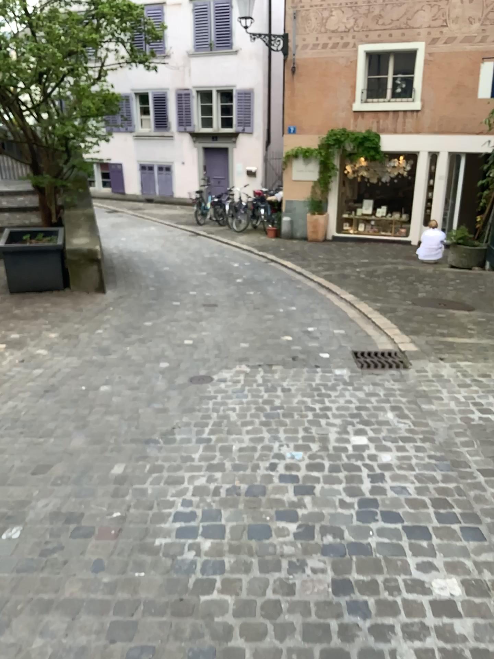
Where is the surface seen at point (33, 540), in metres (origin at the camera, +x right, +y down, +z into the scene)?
(-0.87, 0.90, 2.27)

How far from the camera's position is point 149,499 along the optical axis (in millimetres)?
2537

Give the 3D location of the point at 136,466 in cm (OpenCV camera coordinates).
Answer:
(-56, 74, 283)

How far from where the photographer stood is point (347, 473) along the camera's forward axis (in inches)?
107

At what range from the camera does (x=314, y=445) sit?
119 inches

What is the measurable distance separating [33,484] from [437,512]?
1.89 m

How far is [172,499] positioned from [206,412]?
97 cm

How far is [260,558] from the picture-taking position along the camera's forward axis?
84.3 inches

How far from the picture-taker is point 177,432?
3193 millimetres

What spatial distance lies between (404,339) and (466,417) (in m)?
1.60

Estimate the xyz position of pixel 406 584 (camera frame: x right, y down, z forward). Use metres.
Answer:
(0.58, 0.95, 1.99)

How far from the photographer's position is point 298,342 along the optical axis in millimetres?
4922

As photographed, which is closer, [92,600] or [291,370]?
[92,600]

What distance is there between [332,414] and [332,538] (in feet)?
3.95

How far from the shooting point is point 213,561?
7.00 feet

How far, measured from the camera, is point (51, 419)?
337cm

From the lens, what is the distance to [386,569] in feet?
6.79

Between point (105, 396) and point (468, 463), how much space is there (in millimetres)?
2279

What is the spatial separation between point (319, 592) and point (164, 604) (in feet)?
1.79
